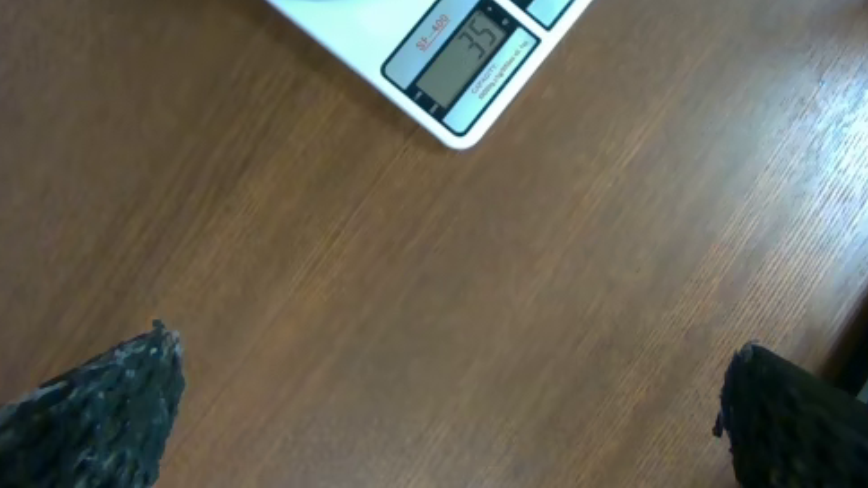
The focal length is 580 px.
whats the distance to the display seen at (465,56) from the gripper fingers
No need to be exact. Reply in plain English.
The Euclidean distance from the gripper fingertips to the display seen at (465,56) is 9in.
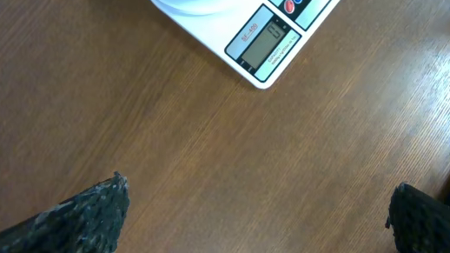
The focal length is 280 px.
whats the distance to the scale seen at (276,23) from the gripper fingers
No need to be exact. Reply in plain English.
The Euclidean distance from the gripper fingertips to the scale seen at (276,23) is 9in.
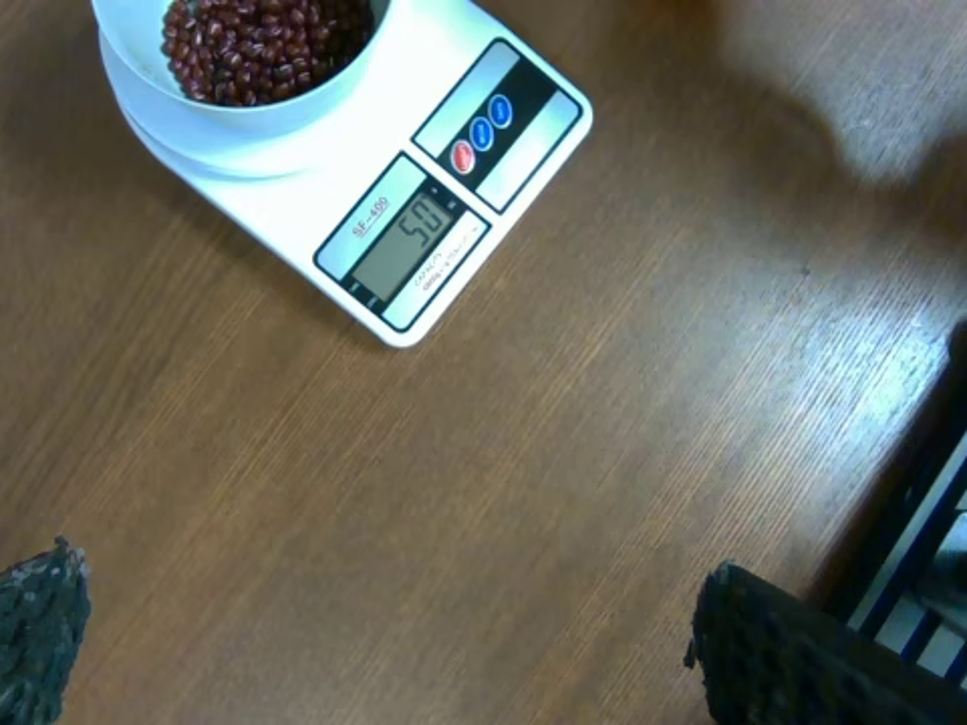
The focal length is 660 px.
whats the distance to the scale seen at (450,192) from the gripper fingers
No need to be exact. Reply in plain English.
The Euclidean distance from the gripper fingertips to the scale seen at (450,192) is 10in.
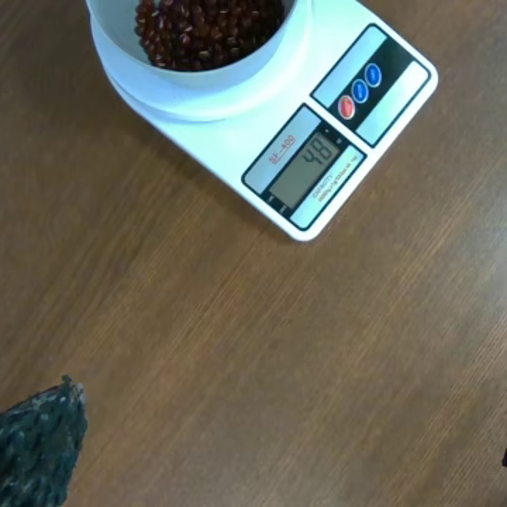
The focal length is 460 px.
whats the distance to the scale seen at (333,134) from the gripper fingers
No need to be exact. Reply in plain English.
The Euclidean distance from the gripper fingertips to the scale seen at (333,134) is 9in.
